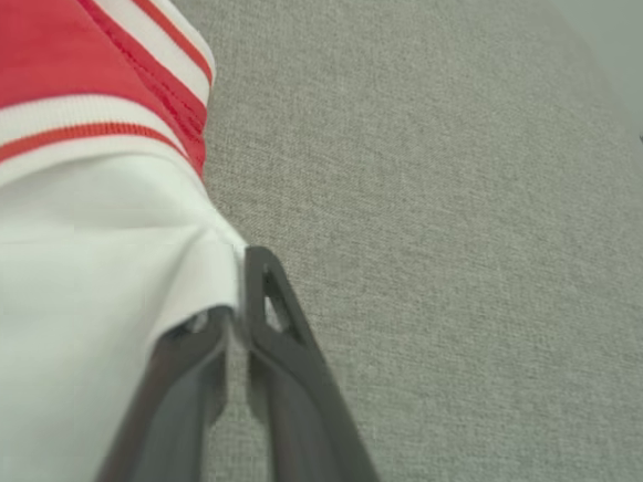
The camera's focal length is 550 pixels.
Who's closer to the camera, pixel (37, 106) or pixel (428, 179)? Closer: pixel (37, 106)
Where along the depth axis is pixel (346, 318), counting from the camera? I'd say 18 centimeters.
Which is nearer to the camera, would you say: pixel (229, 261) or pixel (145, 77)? Pixel (229, 261) is closest.
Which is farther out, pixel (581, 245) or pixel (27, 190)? Pixel (581, 245) lies farther out.
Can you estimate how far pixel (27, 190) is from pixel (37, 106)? Straight line: 2 centimeters.
